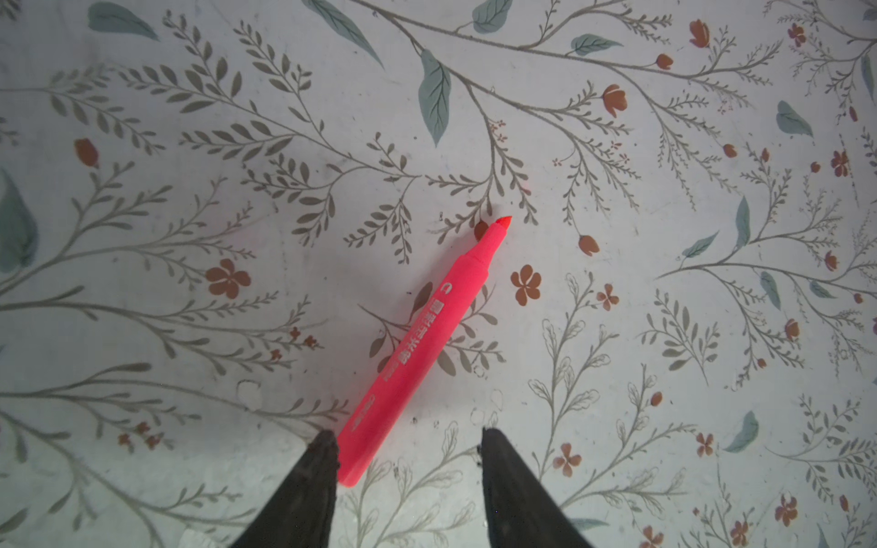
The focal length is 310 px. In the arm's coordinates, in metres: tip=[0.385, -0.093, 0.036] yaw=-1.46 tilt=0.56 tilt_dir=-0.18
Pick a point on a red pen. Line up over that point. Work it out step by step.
Red pen: at (376, 415)
Going straight down, the gripper lands at: (398, 416)
Error right in the picture ≈ -0.008 m
Error up in the picture ≈ 0.001 m
Picture right, in the arm's axes = (cos(yaw), sin(yaw)) = (cos(-1.46), sin(-1.46)) = (0.111, -0.994)
Picture up, in the arm's axes = (-sin(yaw), cos(yaw)) = (0.994, 0.111)
Move = error right × picture right + error up × picture up = -0.008 × (0.111, -0.994) + 0.001 × (0.994, 0.111) = (0.000, 0.008) m
New position = tip + move = (0.385, -0.093) + (0.000, 0.008) = (0.385, -0.085) m
Length of the move = √(0.000² + 0.008²) = 0.008 m
Lined up before the move (within 0.02 m)? 0.008 < 0.02, so yes
